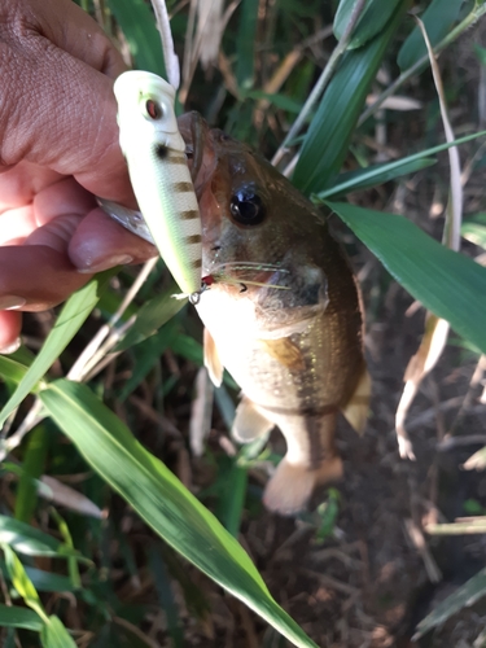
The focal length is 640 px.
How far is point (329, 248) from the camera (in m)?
0.256
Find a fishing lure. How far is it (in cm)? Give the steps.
Location: (160, 173)
Edges: (134, 71), (191, 294)
Size in the image = √((191 − 134)² + (294 − 71)²) = 230 px
True size ≈ 6.3 cm
Distance = focal length × true size ÷ size in the image = 640 × 6.3 ÷ 230 = 17.5 cm
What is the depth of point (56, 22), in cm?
22.7
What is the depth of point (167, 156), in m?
0.174
